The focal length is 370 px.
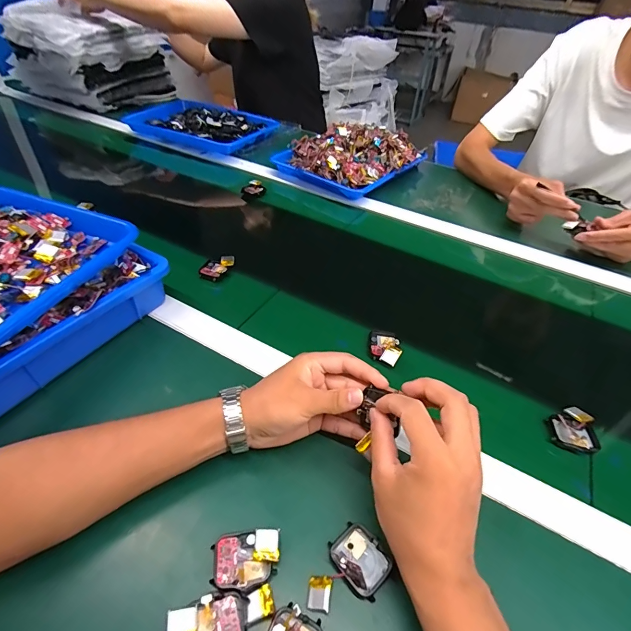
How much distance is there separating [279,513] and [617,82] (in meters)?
0.956

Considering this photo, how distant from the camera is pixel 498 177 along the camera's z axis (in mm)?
760

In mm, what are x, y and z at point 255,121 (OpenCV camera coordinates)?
(-153, -491, 937)

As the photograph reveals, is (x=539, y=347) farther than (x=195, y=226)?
No

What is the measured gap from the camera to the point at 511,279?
73.7 cm

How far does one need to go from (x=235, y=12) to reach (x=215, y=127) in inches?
10.95

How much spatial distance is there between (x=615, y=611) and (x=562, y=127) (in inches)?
34.51

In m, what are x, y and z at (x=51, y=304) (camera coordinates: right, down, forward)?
(-0.256, -0.011, 0.359)

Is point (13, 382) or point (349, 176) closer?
point (13, 382)

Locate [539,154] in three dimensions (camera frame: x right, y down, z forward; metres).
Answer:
(0.525, -0.376, 0.867)

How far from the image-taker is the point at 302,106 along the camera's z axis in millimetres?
1120

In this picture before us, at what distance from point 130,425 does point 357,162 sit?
656 millimetres

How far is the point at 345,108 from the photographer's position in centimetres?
149.0

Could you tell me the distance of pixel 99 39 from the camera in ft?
2.983

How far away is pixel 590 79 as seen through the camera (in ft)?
2.416

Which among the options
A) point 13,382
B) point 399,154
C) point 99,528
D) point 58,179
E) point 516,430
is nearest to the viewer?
point 99,528

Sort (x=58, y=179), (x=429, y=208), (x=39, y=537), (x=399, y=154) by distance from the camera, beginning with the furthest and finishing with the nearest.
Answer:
(x=58, y=179), (x=399, y=154), (x=429, y=208), (x=39, y=537)

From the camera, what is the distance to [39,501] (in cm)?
25.6

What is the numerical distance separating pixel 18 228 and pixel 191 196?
1308mm

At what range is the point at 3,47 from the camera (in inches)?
46.69

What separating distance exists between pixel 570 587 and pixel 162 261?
50.3 cm

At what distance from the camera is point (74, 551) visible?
11.29 inches

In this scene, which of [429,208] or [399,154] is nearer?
[429,208]
